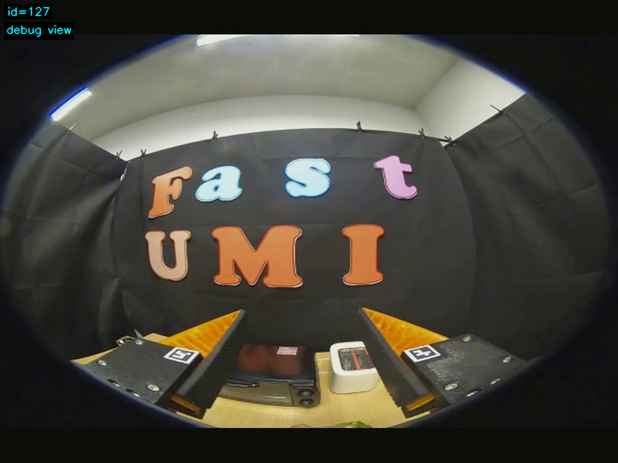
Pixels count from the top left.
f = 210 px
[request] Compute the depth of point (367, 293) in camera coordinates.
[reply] 30.9 in
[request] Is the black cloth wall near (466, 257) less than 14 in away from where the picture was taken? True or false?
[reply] False
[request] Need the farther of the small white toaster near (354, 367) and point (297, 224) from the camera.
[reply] Point (297, 224)
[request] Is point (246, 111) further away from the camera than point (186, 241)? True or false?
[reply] True
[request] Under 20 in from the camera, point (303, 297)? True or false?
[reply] False
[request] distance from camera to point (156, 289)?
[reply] 32.1 in
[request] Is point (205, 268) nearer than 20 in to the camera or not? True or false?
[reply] False
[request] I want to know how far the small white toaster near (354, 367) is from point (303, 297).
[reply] 15.8 in
